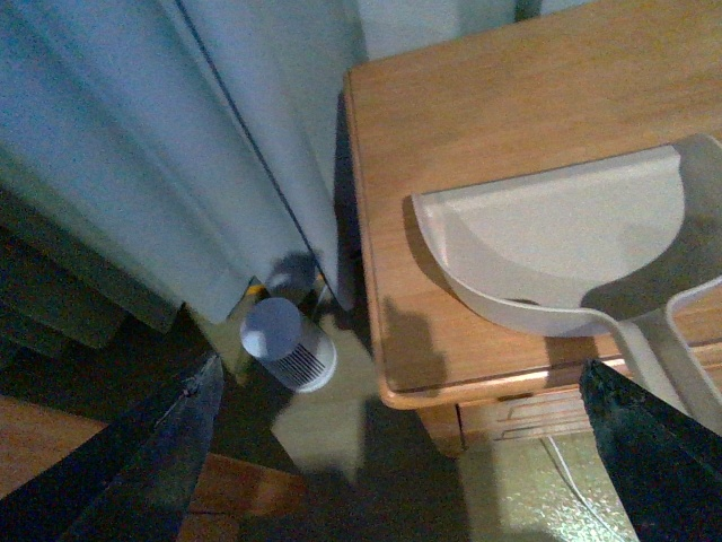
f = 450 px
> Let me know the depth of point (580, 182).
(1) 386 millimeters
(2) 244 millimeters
1
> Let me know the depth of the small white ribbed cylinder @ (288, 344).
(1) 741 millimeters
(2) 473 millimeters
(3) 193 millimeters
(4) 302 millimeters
1
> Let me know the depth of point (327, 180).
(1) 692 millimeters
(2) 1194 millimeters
1
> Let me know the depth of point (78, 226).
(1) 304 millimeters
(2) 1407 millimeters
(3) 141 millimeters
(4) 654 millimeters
4
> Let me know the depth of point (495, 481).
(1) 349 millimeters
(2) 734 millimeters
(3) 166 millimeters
2
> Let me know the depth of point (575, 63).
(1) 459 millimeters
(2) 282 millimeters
1
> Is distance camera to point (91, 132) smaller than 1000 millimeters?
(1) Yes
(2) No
1
